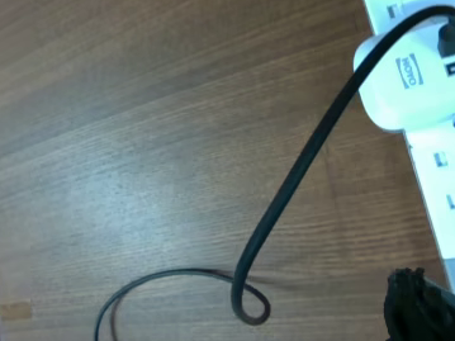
Left or right: where is the charger near (448, 70) relative to the jaws?
Right.
For pointing straight at the charger near (448, 70), is the needed shift up or down in the camera frame?
I'd say up.
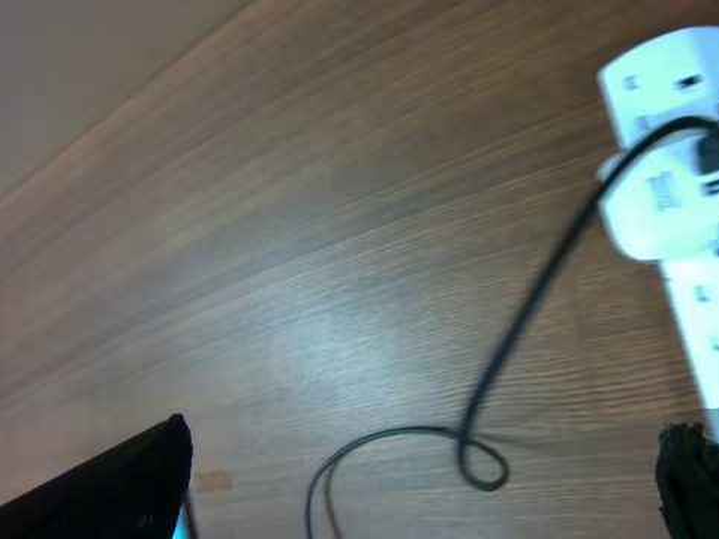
Left or right: where is the charger near (704, 187) relative to the jaws?
Right.
For pointing straight at the charger near (704, 187), is the needed shift up or down in the camera frame?
I'd say up.
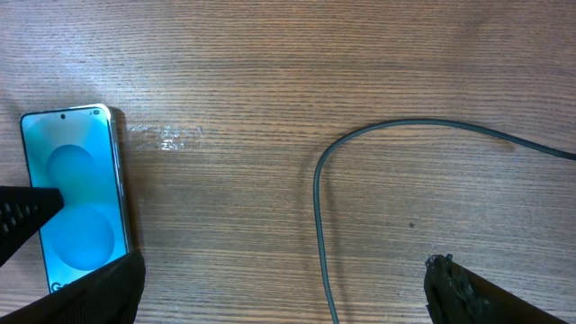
Left or right: where is the phone near (68, 135) relative to the jaws?
Left.
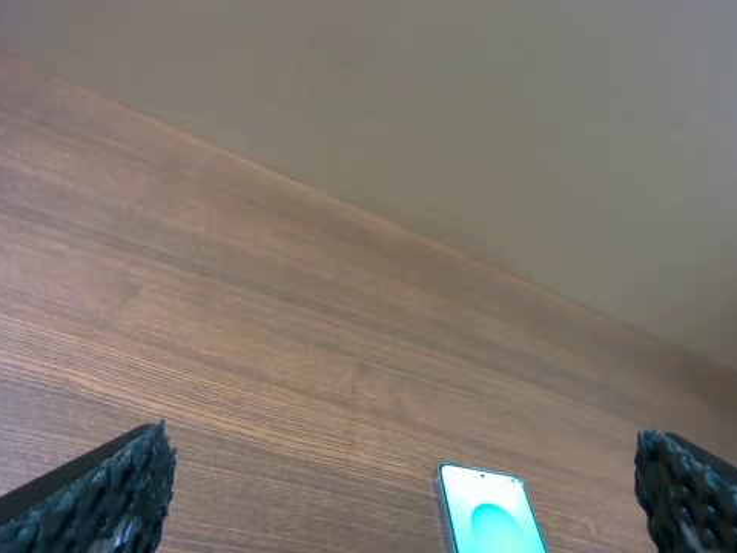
Left or right: where is the phone near (485, 509) relative to the jaws?
Right.
